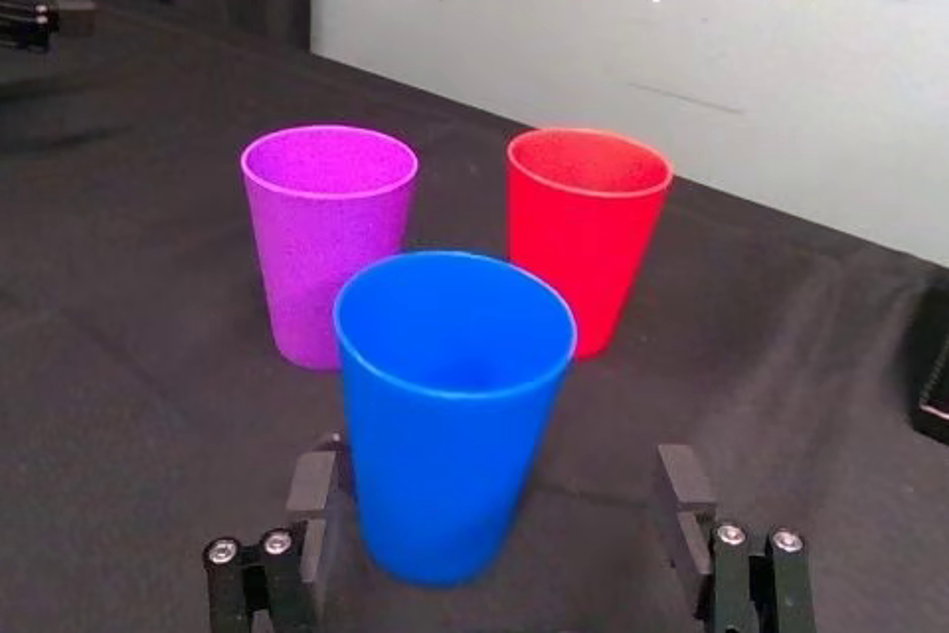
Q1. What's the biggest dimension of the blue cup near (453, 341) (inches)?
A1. Approximately 3.7 inches.

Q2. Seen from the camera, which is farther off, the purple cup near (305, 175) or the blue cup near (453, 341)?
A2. The purple cup.

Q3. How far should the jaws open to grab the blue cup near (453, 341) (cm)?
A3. Approximately 5.3 centimetres.

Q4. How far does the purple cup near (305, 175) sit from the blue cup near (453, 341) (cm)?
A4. Approximately 10.9 centimetres.

